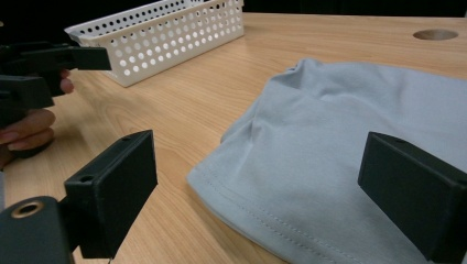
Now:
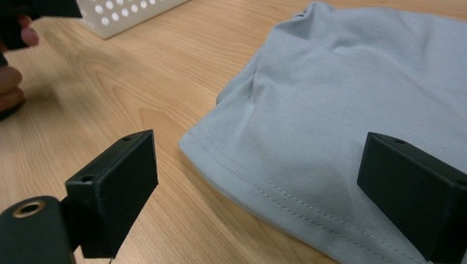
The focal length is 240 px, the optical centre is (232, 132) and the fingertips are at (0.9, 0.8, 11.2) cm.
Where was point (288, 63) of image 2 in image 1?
[282, 108]
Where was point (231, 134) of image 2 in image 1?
[232, 169]
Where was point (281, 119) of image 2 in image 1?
[275, 155]
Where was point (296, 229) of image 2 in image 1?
[287, 252]
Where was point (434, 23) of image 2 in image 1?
[407, 75]
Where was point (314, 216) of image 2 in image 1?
[302, 239]
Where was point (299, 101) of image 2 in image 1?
[290, 140]
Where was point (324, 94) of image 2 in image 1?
[311, 133]
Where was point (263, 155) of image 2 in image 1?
[259, 186]
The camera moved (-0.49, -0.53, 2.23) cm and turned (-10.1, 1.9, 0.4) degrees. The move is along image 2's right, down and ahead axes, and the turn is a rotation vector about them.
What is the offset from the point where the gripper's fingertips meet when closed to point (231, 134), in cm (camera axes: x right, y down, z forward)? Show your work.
In image 1: (232, 169)
Lens distortion: small
Corrected for the turn = (232, 169) rotated by (10.1, -1.9, -0.4) degrees = (224, 126)
Disparity in y = 126 - 134 = -8 px, too small to triangulate
Depth ≈ 14.9 cm
Right of the camera = (x - centre x) * depth / focal length = (231 - 232) * 14.9 / 240 = -0.1 cm
Down from the camera = (y - centre y) * depth / focal length = (134 - 132) * 14.9 / 240 = 0.1 cm
From the fingertips = (right, down, depth) - fingertips = (-0.1, 0.1, 14.9) - (0.9, 0.8, 11.2) = (-1.0, -0.7, 3.7) cm
Would closing now pinch that exact spot? no
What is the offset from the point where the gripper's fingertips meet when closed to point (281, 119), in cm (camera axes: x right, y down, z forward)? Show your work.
In image 1: (275, 155)
Lens distortion: small
Corrected for the turn = (275, 155) rotated by (10.1, -1.9, -0.4) degrees = (267, 112)
Disparity in x = 267 - 281 = -14 px
Pixels from centre = 267 - 232 = 35 px
Depth = (focal length * move right - pixels from centre * move ahead) / disparity = (240 * (-0.49) - 35 * 2.23) / (-14) = (-117.6 - 78.05) / (-14) = -195.65 / (-14) = 14.0 cm
Right of the camera = (x - centre x) * depth / focal length = (281 - 232) * 14.0 / 240 = 2.9 cm
Down from the camera = (y - centre y) * depth / focal length = (119 - 132) * 14.0 / 240 = -0.8 cm
From the fingertips = (right, down, depth) - fingertips = (2.9, -0.8, 14.0) - (0.9, 0.8, 11.2) = (2.0, -1.6, 2.8) cm
Would closing now pinch that exact spot? no
